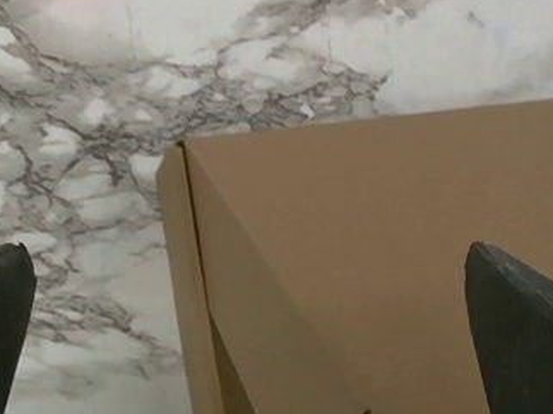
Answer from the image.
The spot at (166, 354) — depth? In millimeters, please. Close to 361 mm.
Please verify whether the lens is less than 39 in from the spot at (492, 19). Yes
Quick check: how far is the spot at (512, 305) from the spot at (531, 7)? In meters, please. approx 0.387 m
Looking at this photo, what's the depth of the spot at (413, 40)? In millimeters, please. About 431 mm.
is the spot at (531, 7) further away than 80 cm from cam No
